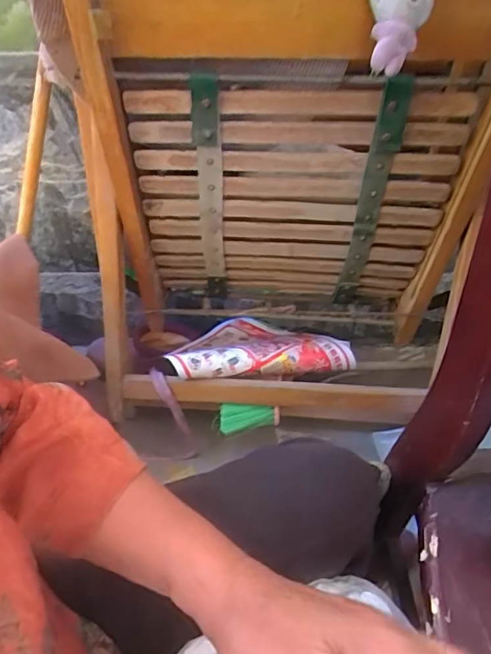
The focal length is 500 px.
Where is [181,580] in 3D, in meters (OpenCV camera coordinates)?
(-0.033, 0.129, 0.254)

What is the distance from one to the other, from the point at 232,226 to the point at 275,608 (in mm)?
566

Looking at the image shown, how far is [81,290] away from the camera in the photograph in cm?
99.4

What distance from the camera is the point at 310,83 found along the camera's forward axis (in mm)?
584

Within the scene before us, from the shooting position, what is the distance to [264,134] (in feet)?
2.05

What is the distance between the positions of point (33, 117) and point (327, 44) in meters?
0.45

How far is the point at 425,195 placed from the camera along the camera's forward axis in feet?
2.26

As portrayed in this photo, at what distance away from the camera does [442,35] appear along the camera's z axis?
0.57 m

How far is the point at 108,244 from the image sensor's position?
70.4cm

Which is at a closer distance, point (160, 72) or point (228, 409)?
point (160, 72)

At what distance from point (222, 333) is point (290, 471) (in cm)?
61.3

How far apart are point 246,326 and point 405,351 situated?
1.247ft

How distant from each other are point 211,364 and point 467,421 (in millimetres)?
481

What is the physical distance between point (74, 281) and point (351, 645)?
882 mm

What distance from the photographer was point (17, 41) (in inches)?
26.60

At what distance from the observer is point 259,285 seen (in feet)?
2.82

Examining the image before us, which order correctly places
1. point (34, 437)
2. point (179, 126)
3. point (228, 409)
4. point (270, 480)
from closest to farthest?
point (34, 437) < point (270, 480) < point (179, 126) < point (228, 409)

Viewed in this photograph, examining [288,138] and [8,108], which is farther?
[8,108]

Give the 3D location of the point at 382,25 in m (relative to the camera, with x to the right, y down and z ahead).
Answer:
(0.131, -0.290, 0.483)

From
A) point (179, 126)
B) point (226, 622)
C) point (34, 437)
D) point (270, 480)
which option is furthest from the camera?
point (179, 126)

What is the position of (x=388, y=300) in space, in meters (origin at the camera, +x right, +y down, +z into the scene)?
(0.256, -0.048, 0.905)

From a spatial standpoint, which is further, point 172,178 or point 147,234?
point 147,234

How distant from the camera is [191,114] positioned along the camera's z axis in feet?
1.96
